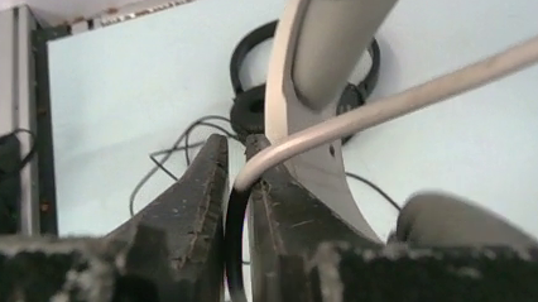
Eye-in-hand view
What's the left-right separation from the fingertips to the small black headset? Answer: Right: 0.9 centimeters
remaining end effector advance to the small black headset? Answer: 23.5 centimeters
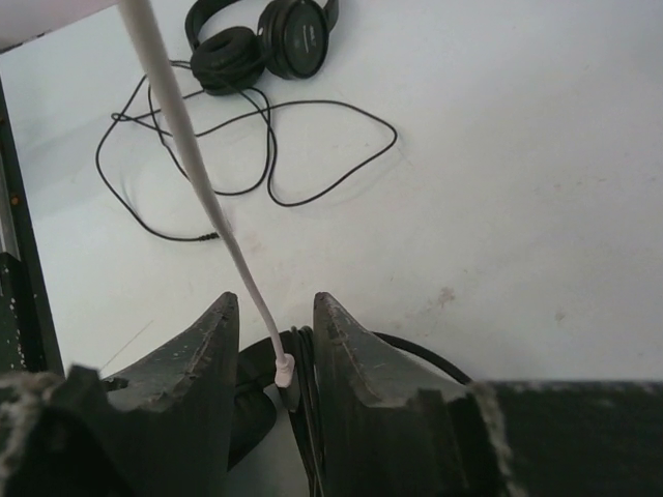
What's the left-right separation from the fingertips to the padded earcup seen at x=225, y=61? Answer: Left: 4.4 centimeters
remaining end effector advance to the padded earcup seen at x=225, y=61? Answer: 29.4 centimeters
